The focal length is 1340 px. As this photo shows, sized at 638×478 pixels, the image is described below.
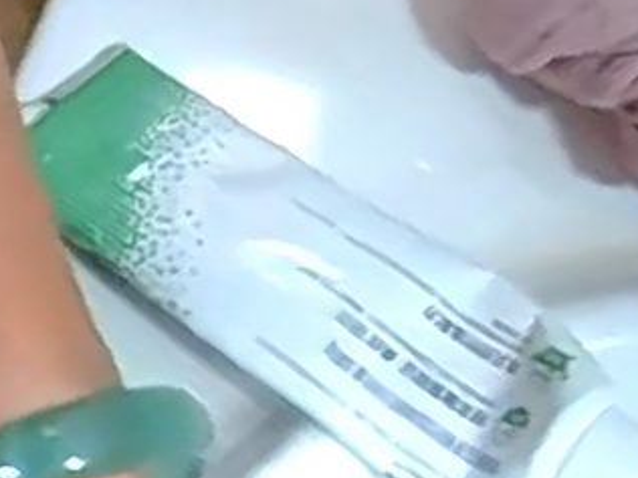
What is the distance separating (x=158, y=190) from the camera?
32.4 centimetres

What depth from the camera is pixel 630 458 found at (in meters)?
0.286

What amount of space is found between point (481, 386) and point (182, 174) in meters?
0.088

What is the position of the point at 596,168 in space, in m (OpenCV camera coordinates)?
(0.074, -0.019, 0.356)

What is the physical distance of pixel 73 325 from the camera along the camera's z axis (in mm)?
253

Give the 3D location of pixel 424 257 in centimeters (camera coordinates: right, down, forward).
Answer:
(2.5, 0.4, 32.0)

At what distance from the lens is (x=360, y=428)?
0.300 meters

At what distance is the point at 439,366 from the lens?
0.305 meters

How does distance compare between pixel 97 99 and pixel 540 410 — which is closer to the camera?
pixel 540 410

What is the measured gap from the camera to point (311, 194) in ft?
1.074

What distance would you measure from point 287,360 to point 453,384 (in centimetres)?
3.8

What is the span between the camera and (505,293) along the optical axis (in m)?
0.312

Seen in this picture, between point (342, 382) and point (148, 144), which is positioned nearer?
point (342, 382)

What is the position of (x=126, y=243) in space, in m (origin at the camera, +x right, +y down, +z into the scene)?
(-0.046, 0.001, 0.319)

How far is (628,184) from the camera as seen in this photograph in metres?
0.353

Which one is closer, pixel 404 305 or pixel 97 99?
pixel 404 305

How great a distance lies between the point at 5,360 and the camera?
0.803ft

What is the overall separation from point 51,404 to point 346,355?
0.081m

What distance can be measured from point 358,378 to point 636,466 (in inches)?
2.51

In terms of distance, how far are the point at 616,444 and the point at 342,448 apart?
0.199 ft
